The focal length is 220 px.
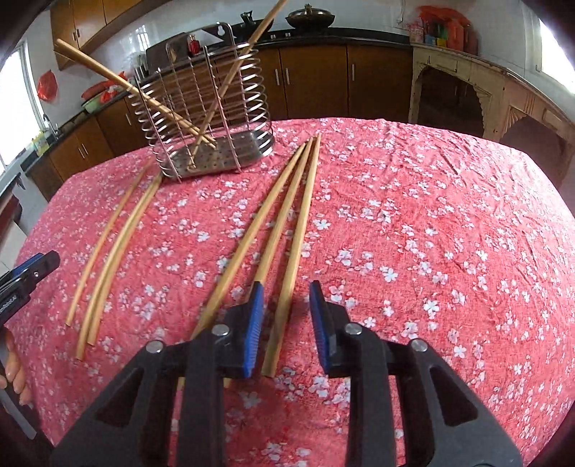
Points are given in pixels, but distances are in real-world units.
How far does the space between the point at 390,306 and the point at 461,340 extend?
57mm

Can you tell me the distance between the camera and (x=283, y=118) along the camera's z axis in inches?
48.78

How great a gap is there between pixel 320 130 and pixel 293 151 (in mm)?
65

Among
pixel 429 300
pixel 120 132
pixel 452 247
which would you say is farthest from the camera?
pixel 120 132

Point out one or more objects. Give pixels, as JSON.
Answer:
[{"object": "wire holder", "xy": [212, 119]}]

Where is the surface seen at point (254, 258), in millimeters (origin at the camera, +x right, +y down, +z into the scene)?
(-23, 17, 154)

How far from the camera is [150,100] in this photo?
17.0cm

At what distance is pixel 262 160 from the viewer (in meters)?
0.24

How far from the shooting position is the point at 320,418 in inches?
3.27

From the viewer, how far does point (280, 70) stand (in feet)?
3.25

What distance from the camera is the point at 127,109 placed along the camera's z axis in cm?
108.0

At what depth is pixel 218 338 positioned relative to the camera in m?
0.07

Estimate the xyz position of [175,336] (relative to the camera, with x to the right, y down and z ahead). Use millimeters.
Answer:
(-72, 66, 120)

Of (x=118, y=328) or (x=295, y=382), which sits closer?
(x=295, y=382)

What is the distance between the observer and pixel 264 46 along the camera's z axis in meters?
0.87

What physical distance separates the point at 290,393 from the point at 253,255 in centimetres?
9.5

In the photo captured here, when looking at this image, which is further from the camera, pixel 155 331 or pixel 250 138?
pixel 250 138

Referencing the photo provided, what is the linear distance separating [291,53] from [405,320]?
1309mm
